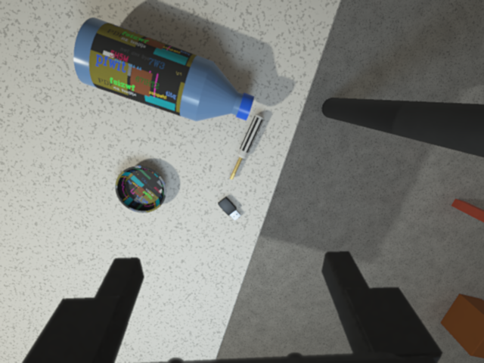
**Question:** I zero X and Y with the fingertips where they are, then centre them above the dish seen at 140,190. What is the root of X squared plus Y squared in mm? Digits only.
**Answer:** 133

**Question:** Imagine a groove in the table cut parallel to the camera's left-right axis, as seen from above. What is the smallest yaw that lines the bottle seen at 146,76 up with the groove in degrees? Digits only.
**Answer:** 19

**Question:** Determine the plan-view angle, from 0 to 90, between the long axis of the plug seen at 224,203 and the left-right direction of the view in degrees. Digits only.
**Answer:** 51

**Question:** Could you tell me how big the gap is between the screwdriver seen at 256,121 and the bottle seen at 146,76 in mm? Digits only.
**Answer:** 16

